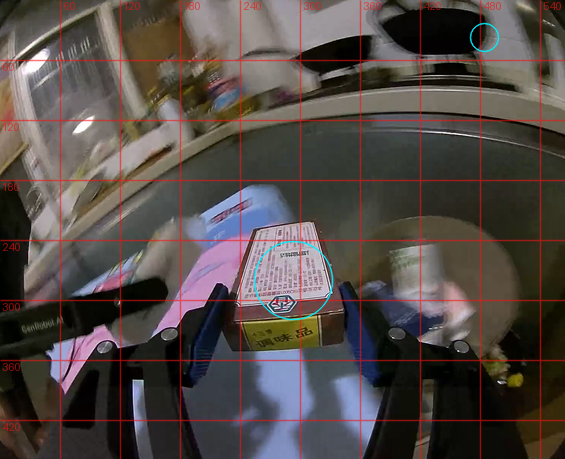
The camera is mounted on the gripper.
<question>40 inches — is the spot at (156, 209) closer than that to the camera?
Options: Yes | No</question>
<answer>Yes</answer>
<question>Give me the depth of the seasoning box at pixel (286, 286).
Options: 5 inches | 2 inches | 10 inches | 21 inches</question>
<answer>5 inches</answer>
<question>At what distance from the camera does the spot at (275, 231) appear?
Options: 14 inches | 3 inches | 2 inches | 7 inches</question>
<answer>7 inches</answer>
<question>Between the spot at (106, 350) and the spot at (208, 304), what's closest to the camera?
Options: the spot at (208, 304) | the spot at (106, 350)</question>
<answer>the spot at (106, 350)</answer>
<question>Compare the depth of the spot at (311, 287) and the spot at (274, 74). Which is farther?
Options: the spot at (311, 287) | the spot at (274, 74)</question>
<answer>the spot at (274, 74)</answer>
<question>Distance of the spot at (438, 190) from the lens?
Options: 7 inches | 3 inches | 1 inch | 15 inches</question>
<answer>15 inches</answer>
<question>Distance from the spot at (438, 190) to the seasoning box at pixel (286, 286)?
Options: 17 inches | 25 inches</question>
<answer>17 inches</answer>
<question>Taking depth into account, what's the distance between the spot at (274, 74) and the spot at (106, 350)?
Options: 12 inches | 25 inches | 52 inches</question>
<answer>52 inches</answer>
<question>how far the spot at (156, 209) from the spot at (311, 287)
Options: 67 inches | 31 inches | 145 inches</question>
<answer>31 inches</answer>
